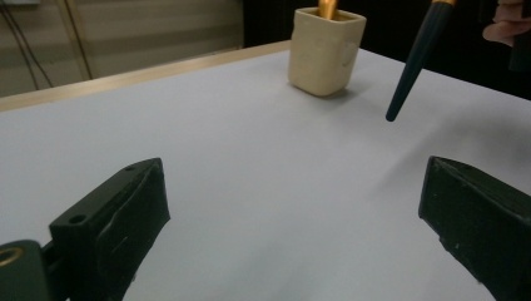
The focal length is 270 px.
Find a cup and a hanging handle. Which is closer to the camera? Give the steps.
Cup: at (326, 52), depth: about 36.6 cm
Hanging handle: at (416, 60), depth: about 22.1 cm
Compare the depths: 22.1 < 36.6
Closer: hanging handle
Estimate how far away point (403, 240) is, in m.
0.22
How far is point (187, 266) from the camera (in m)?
0.19
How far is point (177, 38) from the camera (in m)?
1.55
